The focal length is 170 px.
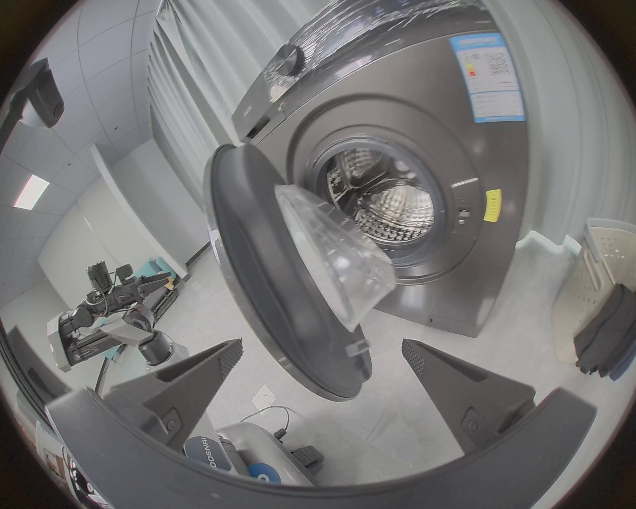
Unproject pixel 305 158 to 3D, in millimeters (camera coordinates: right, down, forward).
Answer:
(-30, -219, 365)

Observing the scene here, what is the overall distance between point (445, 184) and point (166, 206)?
3.346 meters

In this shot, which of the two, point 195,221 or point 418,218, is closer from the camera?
point 418,218

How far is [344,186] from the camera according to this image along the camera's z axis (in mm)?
680

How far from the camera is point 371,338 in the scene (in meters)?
0.609

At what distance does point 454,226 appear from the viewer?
0.842ft

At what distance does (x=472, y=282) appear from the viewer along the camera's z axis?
29.4 cm

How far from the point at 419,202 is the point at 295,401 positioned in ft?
2.789

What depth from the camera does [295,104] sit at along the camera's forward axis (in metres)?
0.261

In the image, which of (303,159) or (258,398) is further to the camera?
(258,398)

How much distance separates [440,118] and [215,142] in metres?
1.437

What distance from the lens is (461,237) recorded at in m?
0.259

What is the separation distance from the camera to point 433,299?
413 mm

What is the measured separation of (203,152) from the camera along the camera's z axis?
1196 millimetres

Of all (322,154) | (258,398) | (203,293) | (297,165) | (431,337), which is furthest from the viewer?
(203,293)

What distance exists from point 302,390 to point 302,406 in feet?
0.207

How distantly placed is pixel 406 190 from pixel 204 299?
6.008ft

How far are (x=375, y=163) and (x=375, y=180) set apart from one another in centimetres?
6.7

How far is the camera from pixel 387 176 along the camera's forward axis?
0.556 meters

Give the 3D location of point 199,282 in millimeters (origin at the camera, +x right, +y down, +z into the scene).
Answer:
(-1480, 350, 1871)

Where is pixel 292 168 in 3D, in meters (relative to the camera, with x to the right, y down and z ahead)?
(-0.065, -0.218, 0.409)

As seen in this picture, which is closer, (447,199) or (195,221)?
(447,199)

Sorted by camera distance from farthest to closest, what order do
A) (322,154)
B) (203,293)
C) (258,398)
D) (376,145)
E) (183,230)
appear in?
(183,230), (203,293), (258,398), (322,154), (376,145)
